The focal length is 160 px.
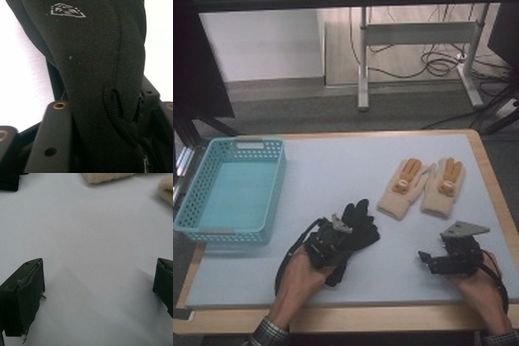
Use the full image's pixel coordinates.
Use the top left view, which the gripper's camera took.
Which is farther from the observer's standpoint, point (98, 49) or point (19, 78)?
point (19, 78)

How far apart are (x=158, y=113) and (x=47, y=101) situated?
0.235ft

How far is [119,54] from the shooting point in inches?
2.99

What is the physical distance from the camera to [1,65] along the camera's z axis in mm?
126

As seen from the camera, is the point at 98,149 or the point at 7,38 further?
the point at 7,38

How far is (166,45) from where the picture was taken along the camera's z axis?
125mm

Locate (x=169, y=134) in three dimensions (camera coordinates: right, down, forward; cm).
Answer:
(3.4, 1.9, 6.1)

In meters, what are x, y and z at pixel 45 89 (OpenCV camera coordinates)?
(-0.028, 0.002, 0.111)

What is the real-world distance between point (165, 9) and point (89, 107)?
12.4 cm

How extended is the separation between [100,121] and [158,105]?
32 millimetres

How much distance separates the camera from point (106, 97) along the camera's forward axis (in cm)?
6.7

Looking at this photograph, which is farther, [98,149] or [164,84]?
[164,84]

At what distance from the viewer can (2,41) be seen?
131mm

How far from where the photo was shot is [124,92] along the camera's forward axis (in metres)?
0.070

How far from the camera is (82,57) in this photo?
0.074 meters

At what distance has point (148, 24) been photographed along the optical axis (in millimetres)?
130
